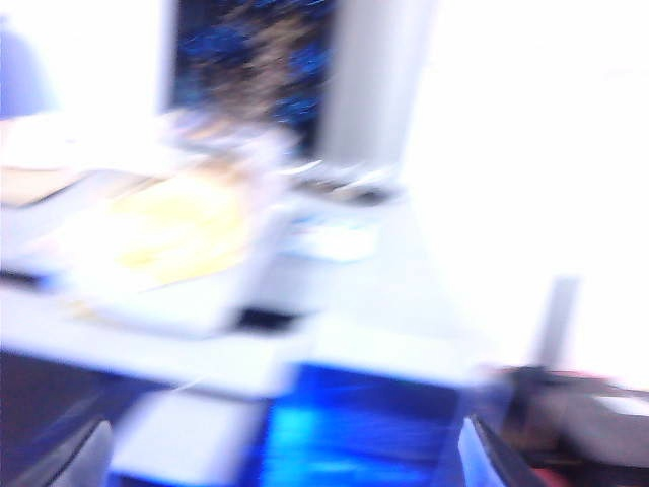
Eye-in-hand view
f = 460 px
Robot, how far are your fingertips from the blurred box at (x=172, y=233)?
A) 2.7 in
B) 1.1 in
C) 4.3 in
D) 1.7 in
C

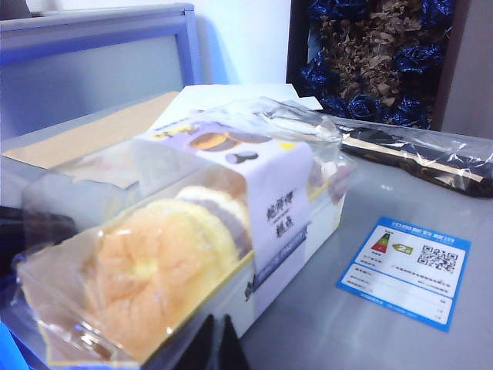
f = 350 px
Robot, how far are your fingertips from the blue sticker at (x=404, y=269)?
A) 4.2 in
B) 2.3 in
A

